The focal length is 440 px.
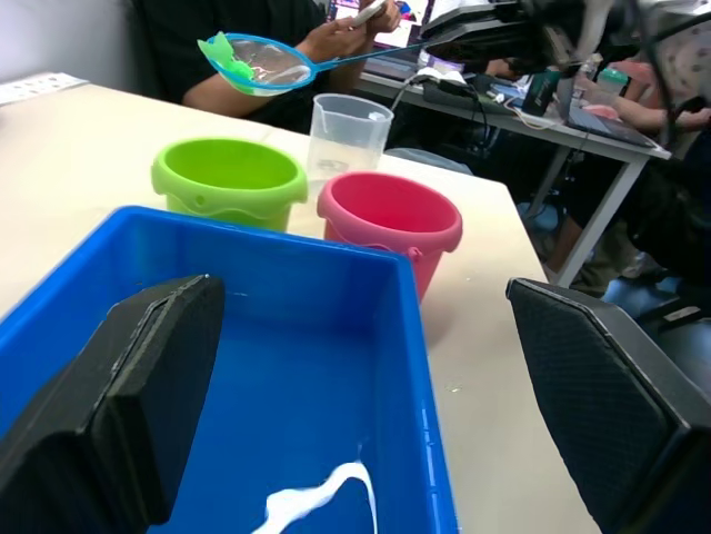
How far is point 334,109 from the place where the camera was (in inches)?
22.47

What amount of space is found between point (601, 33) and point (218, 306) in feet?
1.118

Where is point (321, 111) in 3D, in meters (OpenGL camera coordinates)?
(-0.034, 0.178, -0.507)

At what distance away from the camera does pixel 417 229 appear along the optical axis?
0.409 m

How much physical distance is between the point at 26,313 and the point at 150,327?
184 millimetres

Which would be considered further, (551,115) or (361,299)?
(551,115)

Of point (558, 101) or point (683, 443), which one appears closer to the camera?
point (683, 443)

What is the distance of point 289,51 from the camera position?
33.5 centimetres

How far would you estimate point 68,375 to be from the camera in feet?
0.193

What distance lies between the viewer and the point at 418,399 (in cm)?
19.8

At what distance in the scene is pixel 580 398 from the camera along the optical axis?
73mm

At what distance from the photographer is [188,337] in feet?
0.247

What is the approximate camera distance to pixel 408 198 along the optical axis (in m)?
0.410

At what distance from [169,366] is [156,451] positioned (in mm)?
12

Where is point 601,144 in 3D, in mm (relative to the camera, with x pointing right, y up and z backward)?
(662, 320, -1142)

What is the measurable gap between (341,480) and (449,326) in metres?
0.192

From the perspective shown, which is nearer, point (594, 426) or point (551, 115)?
point (594, 426)
